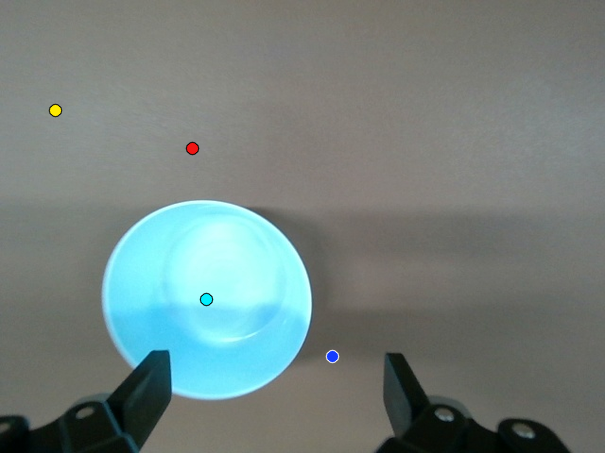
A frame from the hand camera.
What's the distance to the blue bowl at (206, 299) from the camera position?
Around 25.3 centimeters.

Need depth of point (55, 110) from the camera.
Around 23.6 centimeters.

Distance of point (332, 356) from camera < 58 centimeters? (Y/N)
Y.

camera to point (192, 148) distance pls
Around 24.0 centimeters.

